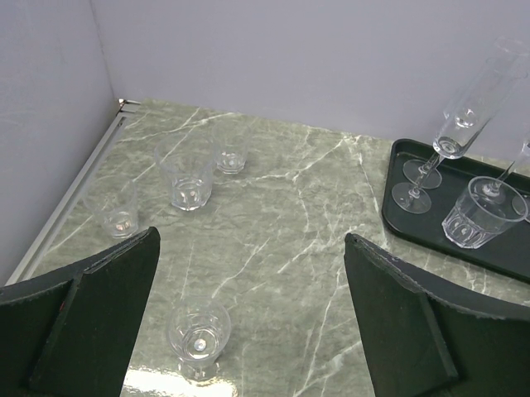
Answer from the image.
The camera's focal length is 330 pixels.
**Question:** check: width of the small tumbler at (109, 198) < 4.9 centimetres? True or false?
**Answer:** false

**Question:** how far between the small tumbler at (109, 198) and the tray at (505, 255)
Reply in plain English.
**Answer:** The distance separating the small tumbler at (109, 198) and the tray at (505, 255) is roughly 62.4 centimetres.

